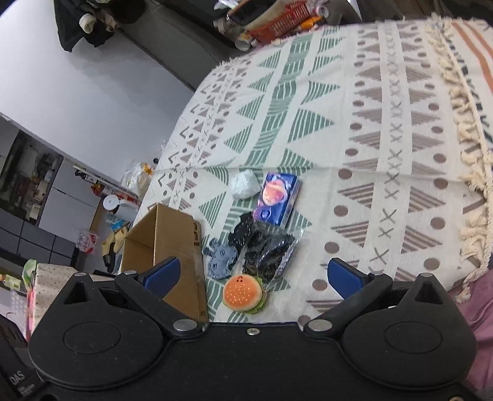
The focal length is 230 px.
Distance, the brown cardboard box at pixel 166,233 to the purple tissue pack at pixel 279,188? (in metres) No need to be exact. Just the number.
0.19
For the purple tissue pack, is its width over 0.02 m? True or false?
True.
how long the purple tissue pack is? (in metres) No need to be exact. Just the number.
0.07
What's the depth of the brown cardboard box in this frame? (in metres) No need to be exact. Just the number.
0.34
